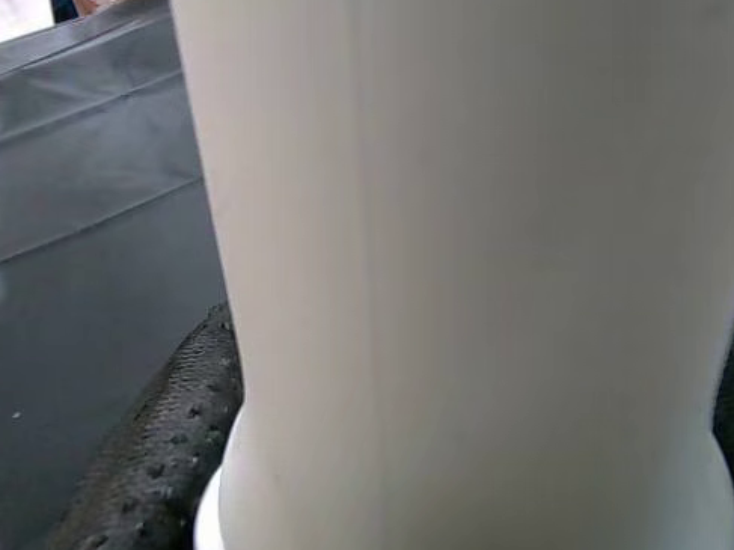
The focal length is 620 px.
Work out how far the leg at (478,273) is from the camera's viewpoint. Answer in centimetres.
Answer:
5.0 centimetres.
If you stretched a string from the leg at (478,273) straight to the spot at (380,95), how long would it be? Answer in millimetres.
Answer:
16 millimetres.
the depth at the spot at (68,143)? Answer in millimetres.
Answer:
470 millimetres.
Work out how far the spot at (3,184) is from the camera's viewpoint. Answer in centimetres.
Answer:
44.0 centimetres.
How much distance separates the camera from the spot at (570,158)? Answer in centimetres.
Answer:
4.6 centimetres.
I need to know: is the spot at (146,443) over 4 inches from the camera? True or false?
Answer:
False.
